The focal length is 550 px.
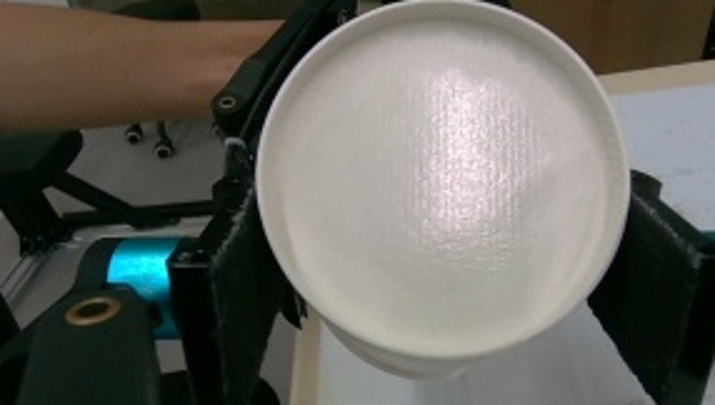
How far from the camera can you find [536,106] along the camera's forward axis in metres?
0.092

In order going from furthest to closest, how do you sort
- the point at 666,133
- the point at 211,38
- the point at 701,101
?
the point at 701,101
the point at 666,133
the point at 211,38

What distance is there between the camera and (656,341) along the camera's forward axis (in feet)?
0.257

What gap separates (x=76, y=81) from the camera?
332 millimetres

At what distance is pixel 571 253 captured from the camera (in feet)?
0.281

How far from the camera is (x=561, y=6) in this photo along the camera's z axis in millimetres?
1920

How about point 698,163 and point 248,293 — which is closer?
point 248,293

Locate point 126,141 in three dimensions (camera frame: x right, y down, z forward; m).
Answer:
(-0.937, -0.246, 2.278)

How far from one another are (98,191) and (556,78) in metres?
1.707

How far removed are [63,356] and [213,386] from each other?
2.3cm

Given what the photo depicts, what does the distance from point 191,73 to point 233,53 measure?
28 mm

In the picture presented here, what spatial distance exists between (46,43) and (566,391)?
0.348 metres

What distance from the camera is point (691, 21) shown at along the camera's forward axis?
1.994 metres

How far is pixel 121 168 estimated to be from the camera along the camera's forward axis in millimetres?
2080

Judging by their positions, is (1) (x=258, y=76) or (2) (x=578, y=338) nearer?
(1) (x=258, y=76)

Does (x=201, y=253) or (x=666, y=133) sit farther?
(x=666, y=133)

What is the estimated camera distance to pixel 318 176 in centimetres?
9.2

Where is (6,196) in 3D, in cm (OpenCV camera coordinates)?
(-28.0, -0.4, 44.8)

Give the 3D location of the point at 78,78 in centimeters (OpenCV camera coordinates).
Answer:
(-16.3, -7.2, 33.2)

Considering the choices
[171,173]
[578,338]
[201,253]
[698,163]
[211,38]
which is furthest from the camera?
[171,173]

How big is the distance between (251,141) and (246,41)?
17.2 centimetres

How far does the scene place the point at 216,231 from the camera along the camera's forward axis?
0.083 m

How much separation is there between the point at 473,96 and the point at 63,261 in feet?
5.948
